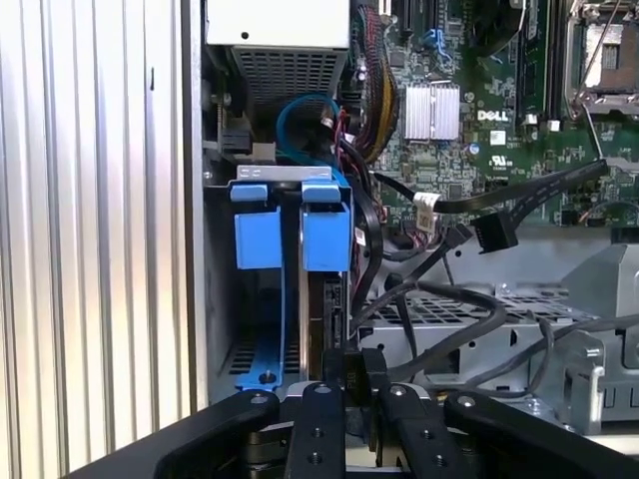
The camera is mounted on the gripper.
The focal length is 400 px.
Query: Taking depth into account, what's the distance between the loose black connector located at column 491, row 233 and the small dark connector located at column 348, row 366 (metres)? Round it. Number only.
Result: 0.07
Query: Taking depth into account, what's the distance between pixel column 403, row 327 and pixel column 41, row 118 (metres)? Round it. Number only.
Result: 0.33
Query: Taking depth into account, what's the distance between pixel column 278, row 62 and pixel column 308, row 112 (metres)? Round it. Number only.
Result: 0.07
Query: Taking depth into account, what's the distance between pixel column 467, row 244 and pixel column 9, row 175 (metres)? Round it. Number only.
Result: 0.39
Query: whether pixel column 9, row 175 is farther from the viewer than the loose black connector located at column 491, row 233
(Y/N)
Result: Y
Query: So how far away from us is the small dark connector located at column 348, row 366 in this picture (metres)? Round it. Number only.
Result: 0.16
